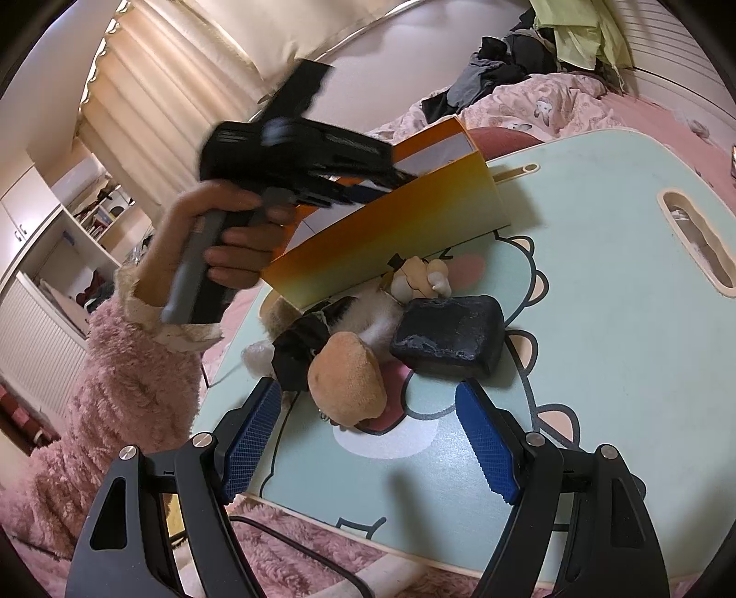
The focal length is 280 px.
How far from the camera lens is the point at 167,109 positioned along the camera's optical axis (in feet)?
3.639

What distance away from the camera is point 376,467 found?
0.465 feet

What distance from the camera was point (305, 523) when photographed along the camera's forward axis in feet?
0.450

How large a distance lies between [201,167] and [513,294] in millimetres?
204

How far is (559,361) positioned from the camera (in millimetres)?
116

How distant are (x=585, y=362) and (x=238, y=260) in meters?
0.204

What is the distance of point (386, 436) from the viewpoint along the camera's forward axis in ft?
0.498

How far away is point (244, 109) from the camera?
1.178 metres

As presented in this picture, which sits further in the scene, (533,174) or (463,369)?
(533,174)

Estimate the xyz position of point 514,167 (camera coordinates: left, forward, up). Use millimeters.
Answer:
(-153, 237, 146)

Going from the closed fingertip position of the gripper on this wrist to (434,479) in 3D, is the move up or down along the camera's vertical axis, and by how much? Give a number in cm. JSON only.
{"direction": "down", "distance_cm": 4.7}

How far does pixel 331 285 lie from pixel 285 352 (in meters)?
0.093

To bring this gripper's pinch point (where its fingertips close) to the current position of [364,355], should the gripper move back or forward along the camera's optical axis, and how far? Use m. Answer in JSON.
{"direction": "forward", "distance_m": 0.027}

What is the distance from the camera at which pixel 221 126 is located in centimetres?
12.5

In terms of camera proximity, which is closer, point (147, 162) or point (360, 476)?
point (360, 476)

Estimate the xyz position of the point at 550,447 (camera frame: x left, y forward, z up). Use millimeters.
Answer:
(-56, 64, -42)

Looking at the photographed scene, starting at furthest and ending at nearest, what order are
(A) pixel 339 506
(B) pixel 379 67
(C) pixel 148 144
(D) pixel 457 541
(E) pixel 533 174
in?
(C) pixel 148 144
(B) pixel 379 67
(E) pixel 533 174
(A) pixel 339 506
(D) pixel 457 541

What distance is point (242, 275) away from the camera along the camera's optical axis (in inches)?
6.70

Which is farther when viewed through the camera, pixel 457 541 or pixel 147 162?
pixel 147 162

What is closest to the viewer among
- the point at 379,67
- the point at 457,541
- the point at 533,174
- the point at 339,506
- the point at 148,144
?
the point at 457,541

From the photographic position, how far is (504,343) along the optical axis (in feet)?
0.470

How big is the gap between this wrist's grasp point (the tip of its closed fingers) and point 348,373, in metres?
0.025

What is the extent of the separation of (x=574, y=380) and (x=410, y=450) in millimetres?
92

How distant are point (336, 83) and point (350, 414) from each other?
1.534m

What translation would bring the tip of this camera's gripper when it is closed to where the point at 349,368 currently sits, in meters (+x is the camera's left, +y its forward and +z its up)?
(0.010, 0.024, 0.004)

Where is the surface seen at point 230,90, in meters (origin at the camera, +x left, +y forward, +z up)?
(0.736, 1.066, 1.190)

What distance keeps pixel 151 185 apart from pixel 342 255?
7.312 ft
